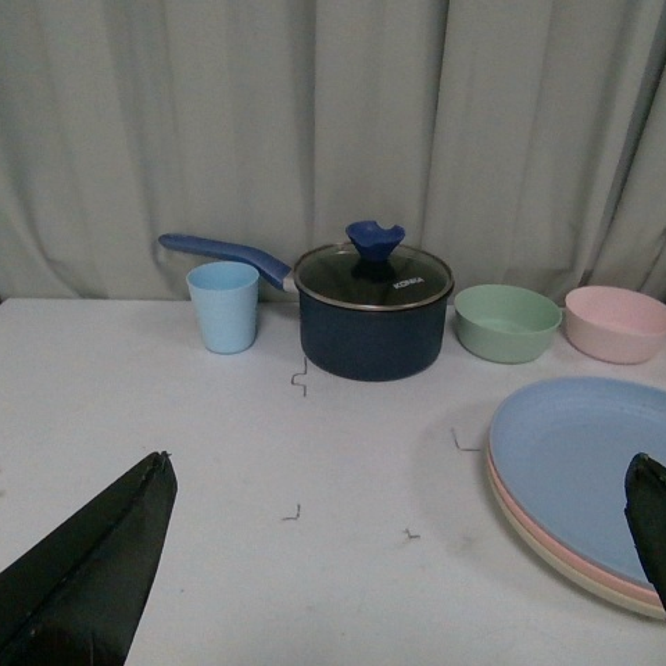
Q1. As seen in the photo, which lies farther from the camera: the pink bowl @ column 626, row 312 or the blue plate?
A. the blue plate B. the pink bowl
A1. B

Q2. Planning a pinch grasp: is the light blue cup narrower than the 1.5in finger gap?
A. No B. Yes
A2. A

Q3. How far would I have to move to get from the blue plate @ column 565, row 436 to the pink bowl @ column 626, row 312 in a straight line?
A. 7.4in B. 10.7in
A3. B

